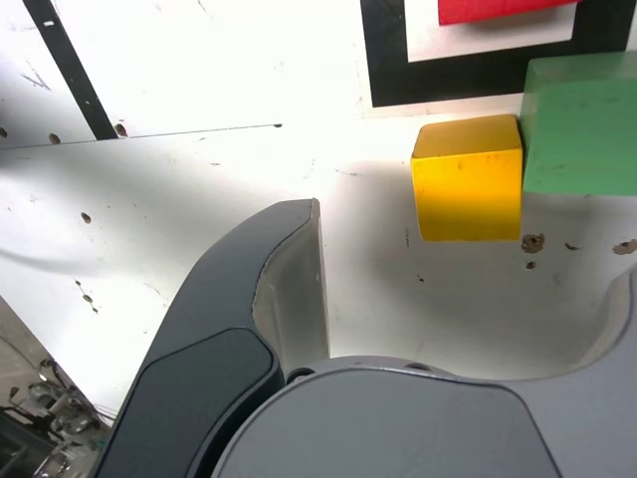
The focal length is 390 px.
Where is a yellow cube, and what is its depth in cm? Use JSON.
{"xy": [469, 180], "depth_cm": 15.1}
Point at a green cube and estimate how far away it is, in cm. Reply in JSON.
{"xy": [583, 123], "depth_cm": 12.8}
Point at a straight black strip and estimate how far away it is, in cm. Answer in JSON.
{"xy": [70, 70], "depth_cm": 23.3}
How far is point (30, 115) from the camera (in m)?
0.266
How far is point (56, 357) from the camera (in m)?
0.513
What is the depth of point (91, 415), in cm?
273.3
